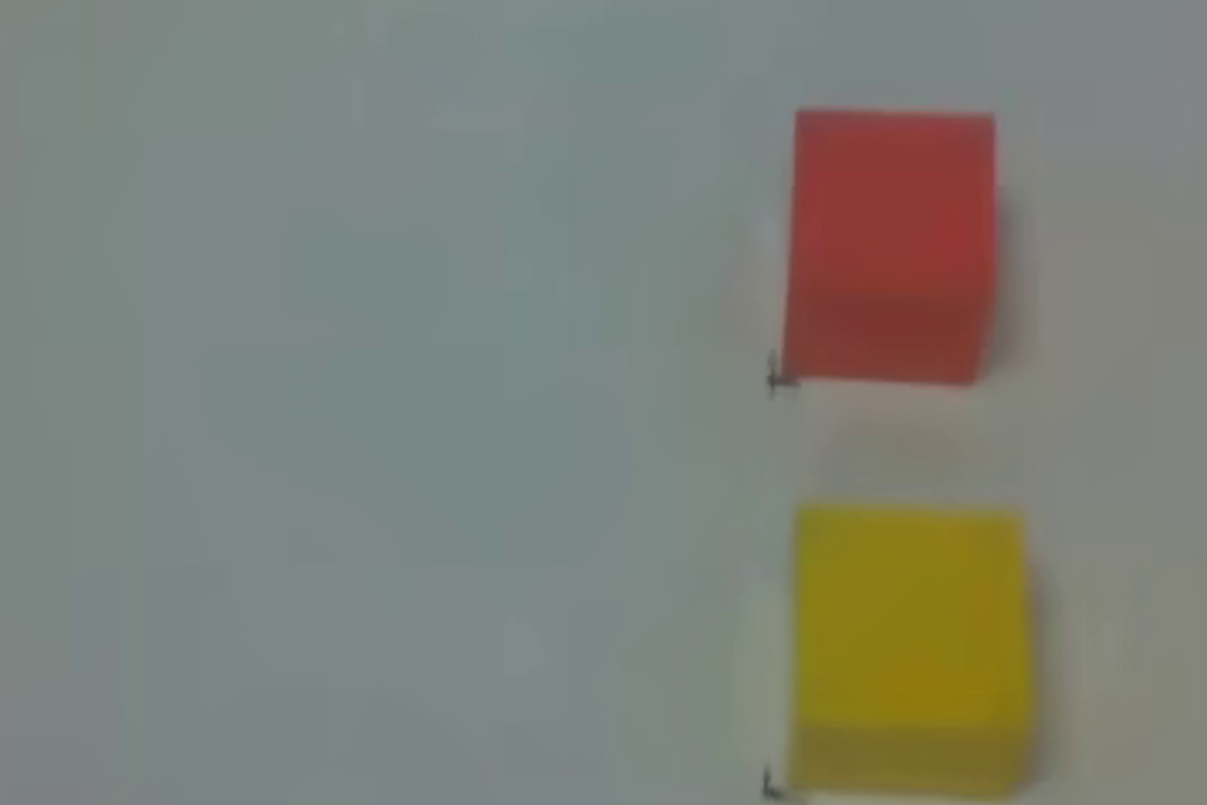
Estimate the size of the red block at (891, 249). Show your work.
Real size ≈ 5.5 cm
Edge pixels: (886, 381), (898, 114)
Size in pixels = √((898 − 886)² + (381 − 114)²) = 267 px
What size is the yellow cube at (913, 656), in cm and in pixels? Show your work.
Real size ≈ 5.0 cm
Edge pixels: (909, 791), (918, 510)
Size in pixels = √((918 − 909)² + (791 − 510)²) = 281 px
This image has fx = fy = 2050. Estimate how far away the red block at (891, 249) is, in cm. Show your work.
Distance = focal length × real size ÷ size in pixels = 2050 × 5.5 ÷ 267 = 42.2 cm
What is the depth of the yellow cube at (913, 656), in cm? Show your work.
Distance = focal length × real size ÷ size in pixels = 2050 × 5.0 ÷ 281 = 36.5 cm
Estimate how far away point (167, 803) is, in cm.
38.9
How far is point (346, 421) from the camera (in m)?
0.431
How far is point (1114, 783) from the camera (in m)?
0.379
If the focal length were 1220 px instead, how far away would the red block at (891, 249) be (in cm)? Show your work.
Distance = focal length × real size ÷ size in pixels = 1220 × 5.5 ÷ 267 = 25.1 cm
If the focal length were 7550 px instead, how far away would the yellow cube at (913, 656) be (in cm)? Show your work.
Distance = focal length × real size ÷ size in pixels = 7550 × 5.0 ÷ 281 = 134.3 cm
